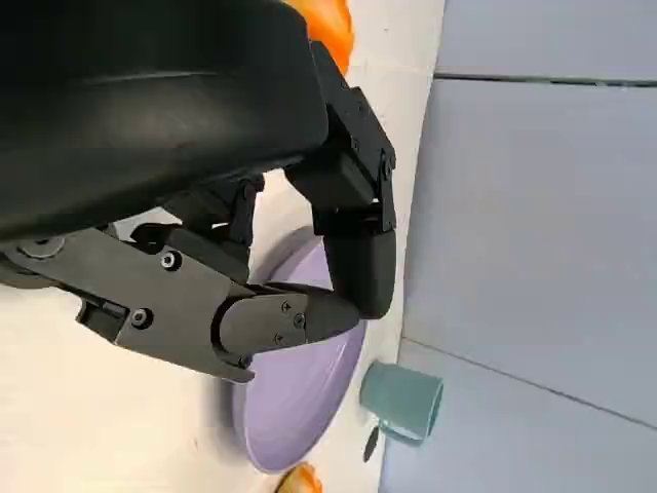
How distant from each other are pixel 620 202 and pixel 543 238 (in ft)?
0.30

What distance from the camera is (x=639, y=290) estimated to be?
18.59 inches

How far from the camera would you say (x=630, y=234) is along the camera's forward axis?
1.519 feet

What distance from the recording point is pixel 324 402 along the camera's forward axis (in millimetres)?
393

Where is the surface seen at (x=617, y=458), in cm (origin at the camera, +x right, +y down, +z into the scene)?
(37.8, 28.2, 53.3)

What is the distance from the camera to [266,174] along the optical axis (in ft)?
0.86

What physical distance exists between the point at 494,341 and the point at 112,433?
523 mm

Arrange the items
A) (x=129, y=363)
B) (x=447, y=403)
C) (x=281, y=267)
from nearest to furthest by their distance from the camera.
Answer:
(x=129, y=363) < (x=281, y=267) < (x=447, y=403)

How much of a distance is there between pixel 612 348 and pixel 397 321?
287 mm

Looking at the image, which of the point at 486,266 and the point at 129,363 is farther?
the point at 486,266

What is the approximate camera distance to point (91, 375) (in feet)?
0.58

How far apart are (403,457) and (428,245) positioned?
0.42 m

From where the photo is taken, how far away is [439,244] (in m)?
0.60

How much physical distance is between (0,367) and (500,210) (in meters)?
0.53

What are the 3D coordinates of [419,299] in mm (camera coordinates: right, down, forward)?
(135, 81, 641)

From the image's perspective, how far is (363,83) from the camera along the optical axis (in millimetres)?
359

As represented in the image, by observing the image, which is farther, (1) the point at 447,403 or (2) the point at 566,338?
(1) the point at 447,403

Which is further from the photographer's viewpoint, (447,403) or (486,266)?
(447,403)

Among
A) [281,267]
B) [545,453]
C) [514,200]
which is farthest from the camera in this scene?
[545,453]

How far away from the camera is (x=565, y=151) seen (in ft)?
1.57

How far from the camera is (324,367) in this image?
1.331ft

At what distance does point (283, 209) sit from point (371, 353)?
327 millimetres

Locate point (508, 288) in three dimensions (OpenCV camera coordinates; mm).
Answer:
(241, 55, 556)
